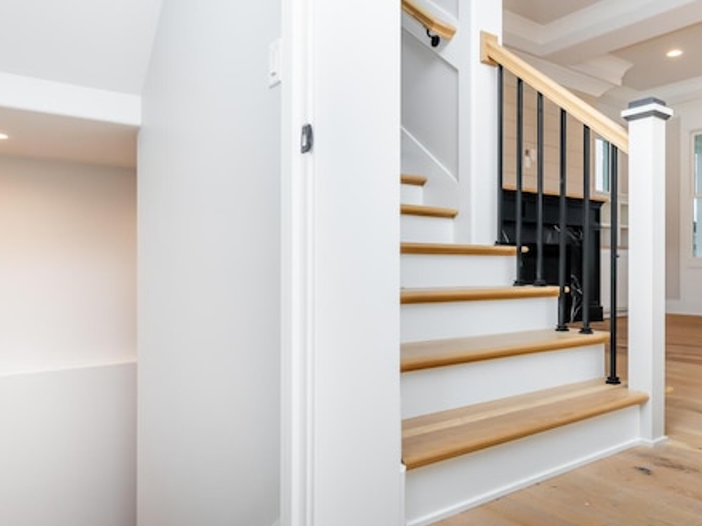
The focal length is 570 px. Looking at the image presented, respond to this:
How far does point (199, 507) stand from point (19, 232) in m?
2.26

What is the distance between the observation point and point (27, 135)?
109 inches

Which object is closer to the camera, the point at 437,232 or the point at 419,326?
the point at 419,326

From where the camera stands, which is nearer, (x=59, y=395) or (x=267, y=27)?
(x=267, y=27)

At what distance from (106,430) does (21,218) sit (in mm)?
1303

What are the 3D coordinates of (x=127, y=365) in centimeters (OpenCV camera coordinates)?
(-135, 62, 355)

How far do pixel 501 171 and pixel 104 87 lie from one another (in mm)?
1743

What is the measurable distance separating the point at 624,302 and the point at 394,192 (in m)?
5.88

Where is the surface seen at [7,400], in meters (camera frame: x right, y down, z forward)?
(-1.85, 0.75, 3.20)

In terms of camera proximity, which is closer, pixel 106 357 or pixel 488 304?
pixel 488 304

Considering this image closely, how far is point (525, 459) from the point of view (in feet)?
4.85

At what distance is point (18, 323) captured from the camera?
334 cm

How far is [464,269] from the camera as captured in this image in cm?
224

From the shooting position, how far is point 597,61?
568 cm

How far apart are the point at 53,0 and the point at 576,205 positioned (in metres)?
3.88

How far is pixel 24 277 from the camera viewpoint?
134 inches

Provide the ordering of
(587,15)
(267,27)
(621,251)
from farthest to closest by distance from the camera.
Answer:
1. (621,251)
2. (587,15)
3. (267,27)

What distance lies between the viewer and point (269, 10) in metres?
1.49

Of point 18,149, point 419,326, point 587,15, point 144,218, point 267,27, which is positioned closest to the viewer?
point 267,27

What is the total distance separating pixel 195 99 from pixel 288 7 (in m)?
0.92

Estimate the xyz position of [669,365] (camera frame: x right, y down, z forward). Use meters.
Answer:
(1.80, 0.58, 3.09)

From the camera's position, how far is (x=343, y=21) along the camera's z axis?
115cm

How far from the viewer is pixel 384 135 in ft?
3.92
